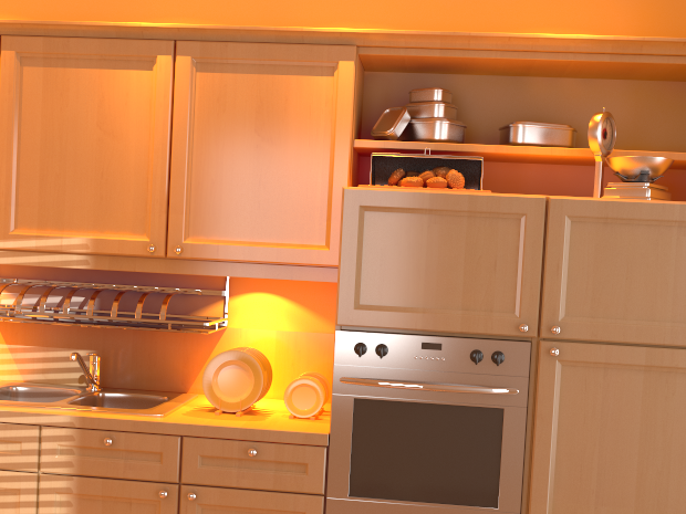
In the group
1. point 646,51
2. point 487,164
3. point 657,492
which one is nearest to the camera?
point 657,492

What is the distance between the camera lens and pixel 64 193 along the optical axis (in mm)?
3286

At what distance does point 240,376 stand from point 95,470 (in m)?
0.55

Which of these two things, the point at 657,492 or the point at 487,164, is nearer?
the point at 657,492

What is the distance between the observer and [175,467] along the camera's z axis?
9.73 feet

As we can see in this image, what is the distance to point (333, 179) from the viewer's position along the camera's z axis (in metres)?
3.19

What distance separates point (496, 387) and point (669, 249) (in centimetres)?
64

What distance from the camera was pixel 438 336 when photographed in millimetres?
2895

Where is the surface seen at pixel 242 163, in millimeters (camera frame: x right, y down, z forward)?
(-328, -307, 3229)

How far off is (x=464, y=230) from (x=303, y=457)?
0.83 m

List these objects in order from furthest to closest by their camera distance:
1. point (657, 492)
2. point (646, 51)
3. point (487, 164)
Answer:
1. point (487, 164)
2. point (646, 51)
3. point (657, 492)

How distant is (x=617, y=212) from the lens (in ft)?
9.33

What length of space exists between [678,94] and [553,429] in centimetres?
131

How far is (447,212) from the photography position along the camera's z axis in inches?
114

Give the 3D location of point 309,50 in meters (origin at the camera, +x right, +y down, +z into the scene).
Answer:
(-0.11, -0.67, 3.20)

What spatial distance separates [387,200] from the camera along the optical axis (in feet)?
9.53

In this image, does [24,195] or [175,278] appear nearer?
[24,195]

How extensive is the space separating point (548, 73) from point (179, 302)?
153 cm

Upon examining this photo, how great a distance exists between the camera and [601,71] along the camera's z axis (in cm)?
330

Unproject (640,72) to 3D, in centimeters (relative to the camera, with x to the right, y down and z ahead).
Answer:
(98, -61, 328)

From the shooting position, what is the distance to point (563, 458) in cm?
286

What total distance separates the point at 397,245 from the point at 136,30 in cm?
115
